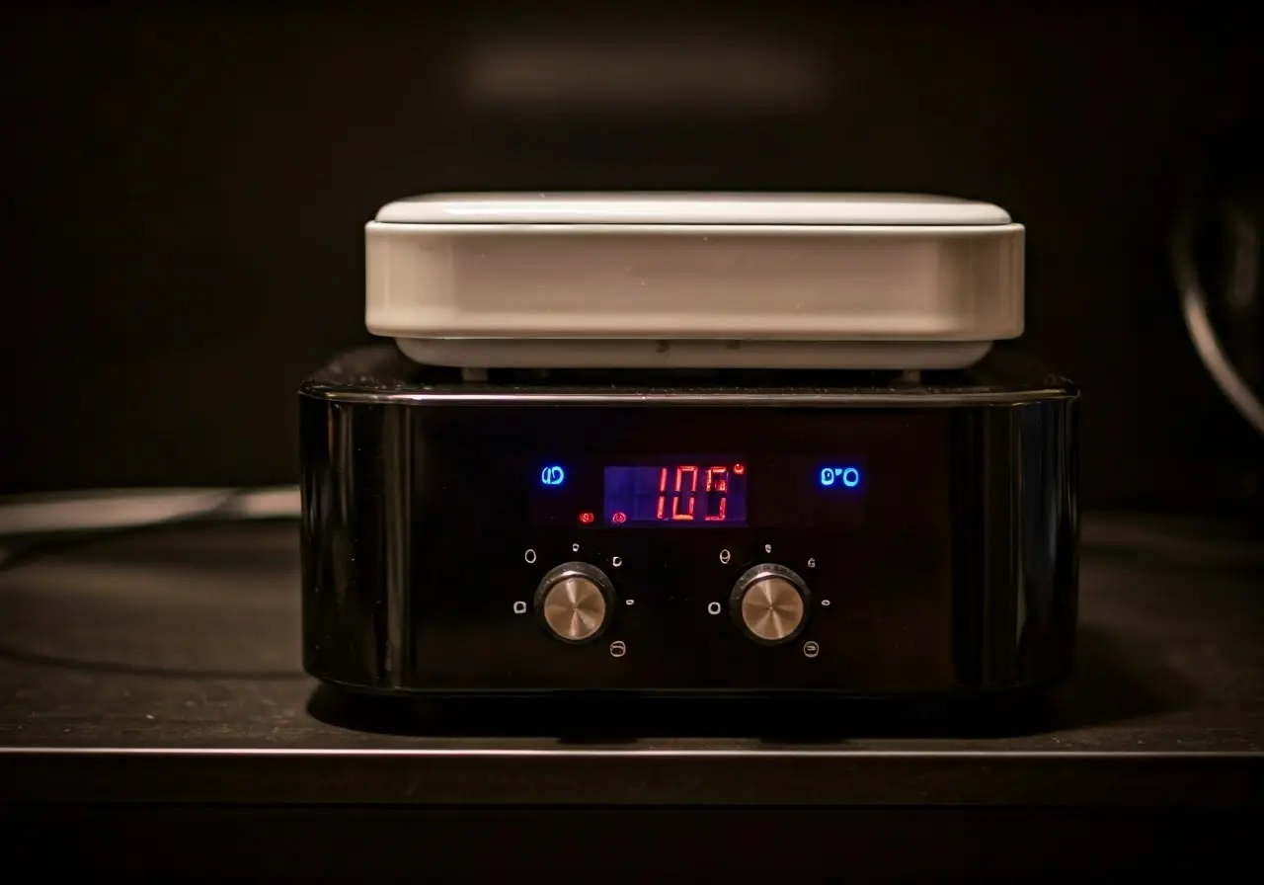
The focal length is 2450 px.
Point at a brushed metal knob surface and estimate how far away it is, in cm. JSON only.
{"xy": [770, 603], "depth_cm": 83.6}
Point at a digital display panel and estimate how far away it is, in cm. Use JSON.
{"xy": [698, 491], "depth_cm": 84.5}
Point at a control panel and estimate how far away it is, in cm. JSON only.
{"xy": [686, 533], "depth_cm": 84.5}
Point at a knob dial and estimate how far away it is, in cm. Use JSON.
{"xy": [576, 602], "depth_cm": 83.5}
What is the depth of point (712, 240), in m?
0.840
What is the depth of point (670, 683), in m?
0.844
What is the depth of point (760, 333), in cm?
84.6
